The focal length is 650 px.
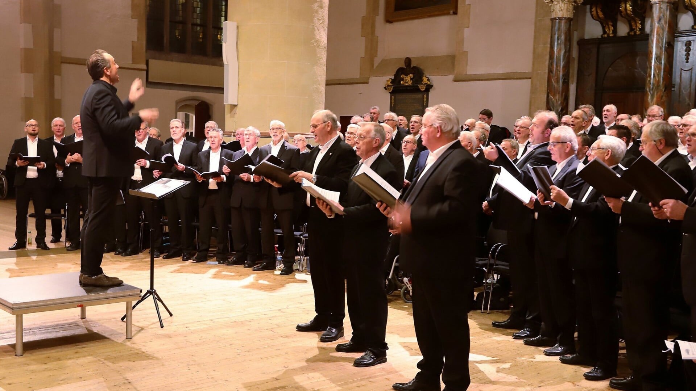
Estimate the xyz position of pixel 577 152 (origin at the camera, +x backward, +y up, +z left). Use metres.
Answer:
(-4.98, 0.33, -1.75)

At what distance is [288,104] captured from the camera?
8.14 m

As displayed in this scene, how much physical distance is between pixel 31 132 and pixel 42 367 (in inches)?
196

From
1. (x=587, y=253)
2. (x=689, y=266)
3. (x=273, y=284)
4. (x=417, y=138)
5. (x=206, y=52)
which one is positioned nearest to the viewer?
(x=689, y=266)

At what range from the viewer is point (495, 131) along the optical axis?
10.2 m

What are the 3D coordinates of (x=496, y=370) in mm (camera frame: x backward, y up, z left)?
(-4141, -1110, -940)

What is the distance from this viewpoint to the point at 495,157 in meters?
5.40

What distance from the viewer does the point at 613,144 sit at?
13.1 feet

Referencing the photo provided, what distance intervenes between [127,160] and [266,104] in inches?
159

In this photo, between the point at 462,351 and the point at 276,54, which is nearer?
the point at 462,351

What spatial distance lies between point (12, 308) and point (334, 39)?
42.1ft

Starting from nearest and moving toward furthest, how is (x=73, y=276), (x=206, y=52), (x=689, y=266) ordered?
(x=689, y=266) → (x=73, y=276) → (x=206, y=52)

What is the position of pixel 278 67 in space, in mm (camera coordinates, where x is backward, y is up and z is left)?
(-8070, 1585, 854)

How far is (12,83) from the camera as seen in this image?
13484 mm

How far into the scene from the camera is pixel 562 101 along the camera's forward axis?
11172 millimetres

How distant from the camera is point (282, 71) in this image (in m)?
8.09

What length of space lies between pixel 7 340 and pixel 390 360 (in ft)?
8.60

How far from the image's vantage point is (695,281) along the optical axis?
319cm

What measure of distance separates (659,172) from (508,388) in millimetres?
1505

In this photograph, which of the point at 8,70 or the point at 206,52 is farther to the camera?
the point at 206,52

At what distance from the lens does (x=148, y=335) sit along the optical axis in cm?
468

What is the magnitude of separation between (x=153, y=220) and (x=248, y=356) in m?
1.48

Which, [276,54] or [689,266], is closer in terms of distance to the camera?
[689,266]
